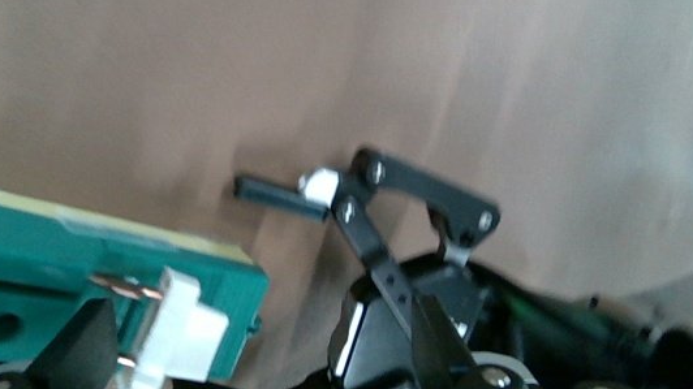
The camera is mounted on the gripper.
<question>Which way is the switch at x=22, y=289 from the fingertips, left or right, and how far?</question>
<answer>Should be 0.064 meters to the left.</answer>
